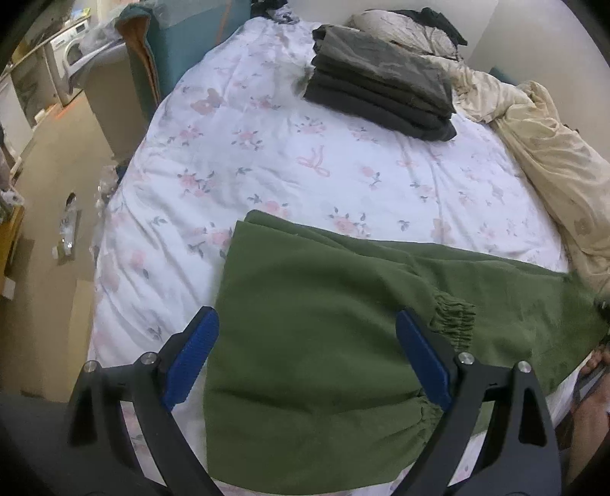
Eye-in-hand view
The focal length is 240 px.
How do the point at (458, 115) and the point at (225, 329) compare, which is closer to the camera?
the point at (225, 329)
From the camera's viewpoint, is the point at (183, 83) closer in than the point at (206, 261)? Reply YES or NO.
NO
nearer the camera? the point at (197, 140) or the point at (158, 298)
the point at (158, 298)
Distance of the point at (344, 166) from the lens?
around 31.1 centimetres
Judging from the image, how far is the point at (458, 115) from the point at (197, 140)?
around 67.4 centimetres
